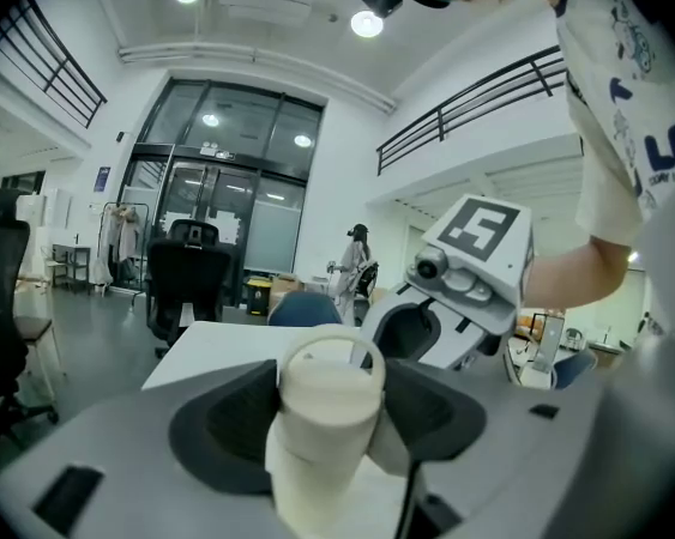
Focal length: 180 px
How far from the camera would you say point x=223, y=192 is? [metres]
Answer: 2.65 meters
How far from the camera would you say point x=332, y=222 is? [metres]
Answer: 3.20 meters
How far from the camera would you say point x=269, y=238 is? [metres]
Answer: 3.05 meters
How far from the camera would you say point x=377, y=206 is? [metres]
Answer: 3.53 meters
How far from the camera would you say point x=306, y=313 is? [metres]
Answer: 1.03 meters
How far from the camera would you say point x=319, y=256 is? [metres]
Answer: 3.14 meters
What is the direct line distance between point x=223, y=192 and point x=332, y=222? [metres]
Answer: 2.00 meters
